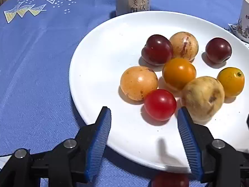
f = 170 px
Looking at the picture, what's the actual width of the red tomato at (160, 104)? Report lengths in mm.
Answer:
About 31 mm, judging by the image.
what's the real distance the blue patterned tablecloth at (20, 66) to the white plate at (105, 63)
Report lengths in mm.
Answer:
Estimated: 141 mm.
